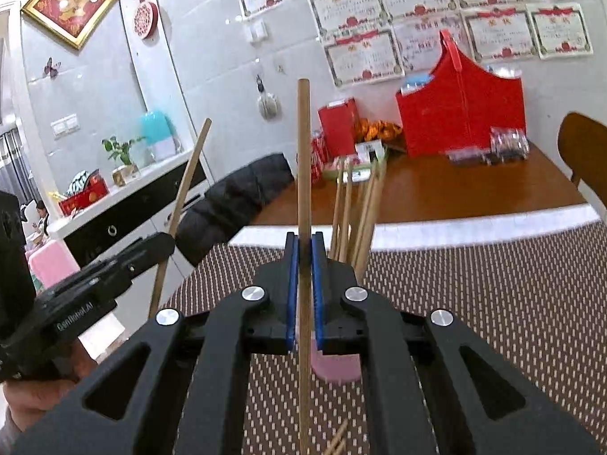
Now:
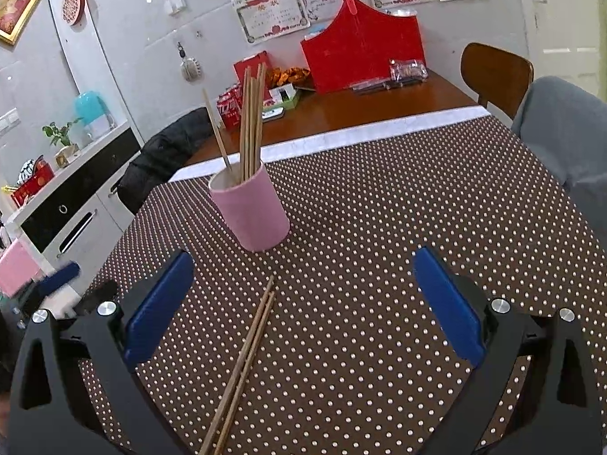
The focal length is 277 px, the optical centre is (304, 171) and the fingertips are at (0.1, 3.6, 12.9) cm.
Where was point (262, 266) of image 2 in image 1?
[336, 402]
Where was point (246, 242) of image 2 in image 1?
[319, 364]
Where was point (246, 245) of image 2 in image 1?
[319, 369]
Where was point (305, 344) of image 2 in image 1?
out of view
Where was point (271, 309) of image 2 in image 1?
out of view
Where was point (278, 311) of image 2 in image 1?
out of view
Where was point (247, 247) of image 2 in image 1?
[320, 372]
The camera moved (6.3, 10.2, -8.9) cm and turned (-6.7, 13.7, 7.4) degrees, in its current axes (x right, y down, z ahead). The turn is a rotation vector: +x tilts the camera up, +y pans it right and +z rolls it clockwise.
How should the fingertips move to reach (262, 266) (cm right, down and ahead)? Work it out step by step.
Match in image 1: (336, 402)
Lens distortion: too large to triangulate
Depth by eye ≈ 34.7 cm
Right of the camera ≈ -5.5 cm
Down from the camera ≈ 12.5 cm
Offset = (right, down, depth) - fingertips = (-5.5, 12.5, 34.7) - (0.1, 3.6, 12.9) = (-5.6, 8.9, 21.8) cm
Would the fingertips close on that exact spot? no
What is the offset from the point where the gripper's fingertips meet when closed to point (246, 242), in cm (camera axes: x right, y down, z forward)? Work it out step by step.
Match in image 1: (319, 364)
Lens distortion: too large to triangulate
Depth by eye ≈ 36.9 cm
Right of the camera ≈ -8.1 cm
Down from the camera ≈ 9.8 cm
Offset = (right, down, depth) - fingertips = (-8.1, 9.8, 36.9) - (0.1, 3.6, 12.9) = (-8.2, 6.2, 24.0) cm
Would the fingertips close on that exact spot? no
